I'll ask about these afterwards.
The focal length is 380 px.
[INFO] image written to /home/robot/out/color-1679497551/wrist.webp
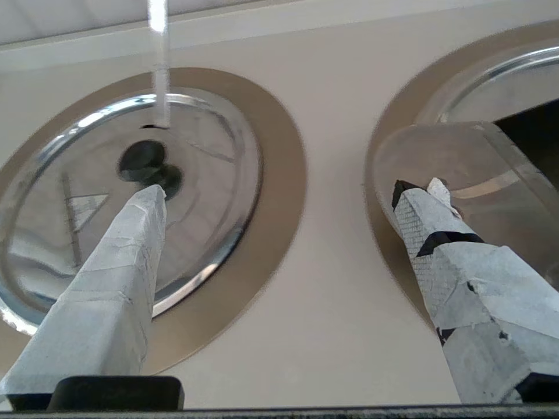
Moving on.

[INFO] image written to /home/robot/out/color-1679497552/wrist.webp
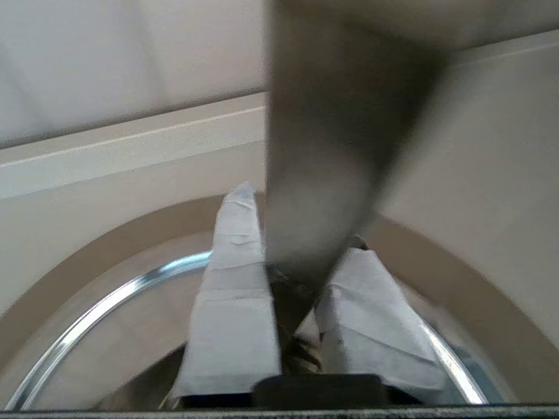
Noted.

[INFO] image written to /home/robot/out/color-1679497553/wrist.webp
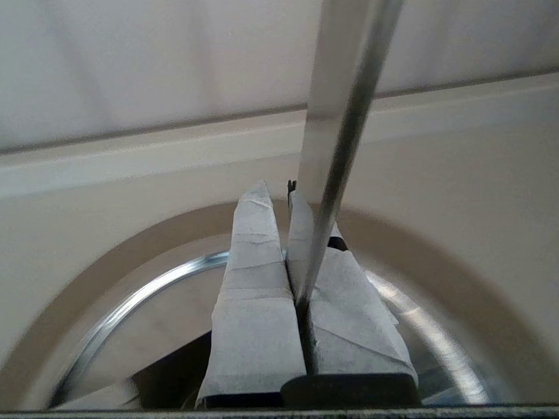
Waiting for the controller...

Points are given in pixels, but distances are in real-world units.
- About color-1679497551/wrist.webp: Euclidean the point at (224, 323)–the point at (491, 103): 251 millimetres
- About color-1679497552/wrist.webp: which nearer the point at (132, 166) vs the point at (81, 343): the point at (81, 343)
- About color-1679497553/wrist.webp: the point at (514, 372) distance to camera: 202 millimetres
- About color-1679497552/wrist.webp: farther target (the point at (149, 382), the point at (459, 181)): the point at (459, 181)
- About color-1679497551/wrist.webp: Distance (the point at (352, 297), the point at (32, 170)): 336 millimetres
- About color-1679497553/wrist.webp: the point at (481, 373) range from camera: 199 millimetres
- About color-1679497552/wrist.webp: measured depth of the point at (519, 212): 239 millimetres
